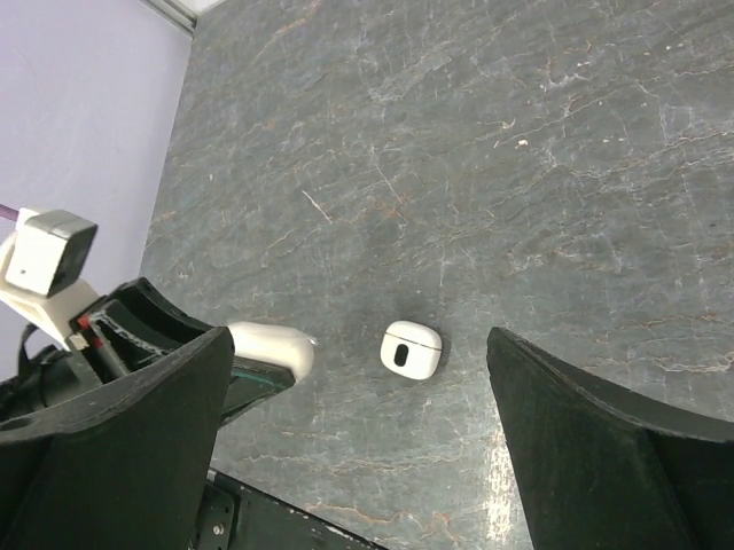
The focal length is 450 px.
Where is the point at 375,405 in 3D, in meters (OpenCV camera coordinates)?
(0.010, 0.117, 0.406)

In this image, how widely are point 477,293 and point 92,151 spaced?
0.686 m

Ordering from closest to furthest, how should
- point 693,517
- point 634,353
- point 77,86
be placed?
1. point 693,517
2. point 634,353
3. point 77,86

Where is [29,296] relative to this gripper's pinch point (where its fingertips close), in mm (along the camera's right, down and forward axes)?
(-183, -10, 95)

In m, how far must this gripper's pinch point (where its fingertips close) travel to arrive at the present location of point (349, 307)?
0.300

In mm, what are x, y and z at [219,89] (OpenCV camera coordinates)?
(-226, -290, 694)

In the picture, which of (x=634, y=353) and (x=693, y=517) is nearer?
(x=693, y=517)

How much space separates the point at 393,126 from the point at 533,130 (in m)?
0.149

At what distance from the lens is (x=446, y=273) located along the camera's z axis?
1.290ft

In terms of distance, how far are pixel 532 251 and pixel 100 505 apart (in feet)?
1.098

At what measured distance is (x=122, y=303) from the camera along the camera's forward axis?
29.1cm

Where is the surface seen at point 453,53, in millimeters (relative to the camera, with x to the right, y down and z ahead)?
(88, -221, 442)

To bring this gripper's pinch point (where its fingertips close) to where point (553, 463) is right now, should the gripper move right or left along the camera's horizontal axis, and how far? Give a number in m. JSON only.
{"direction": "right", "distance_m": 0.044}

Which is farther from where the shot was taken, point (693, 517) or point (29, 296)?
point (29, 296)

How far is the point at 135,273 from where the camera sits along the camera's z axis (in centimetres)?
79.1

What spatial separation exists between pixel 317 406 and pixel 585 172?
31.8cm

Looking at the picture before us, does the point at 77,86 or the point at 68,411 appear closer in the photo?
the point at 68,411

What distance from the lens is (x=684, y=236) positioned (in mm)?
295

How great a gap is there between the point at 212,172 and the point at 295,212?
8.01 inches

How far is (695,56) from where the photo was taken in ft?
1.035

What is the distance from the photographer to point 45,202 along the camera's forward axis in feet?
2.229

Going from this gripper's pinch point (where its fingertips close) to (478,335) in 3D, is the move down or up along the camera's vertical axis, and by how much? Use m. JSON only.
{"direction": "down", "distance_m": 0.027}

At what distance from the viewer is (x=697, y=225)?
293mm

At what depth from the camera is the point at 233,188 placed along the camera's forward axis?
0.612 meters

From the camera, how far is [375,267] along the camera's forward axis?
0.440 m

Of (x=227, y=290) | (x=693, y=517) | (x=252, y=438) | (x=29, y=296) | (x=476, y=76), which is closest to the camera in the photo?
(x=693, y=517)

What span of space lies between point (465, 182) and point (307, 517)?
34.5 cm
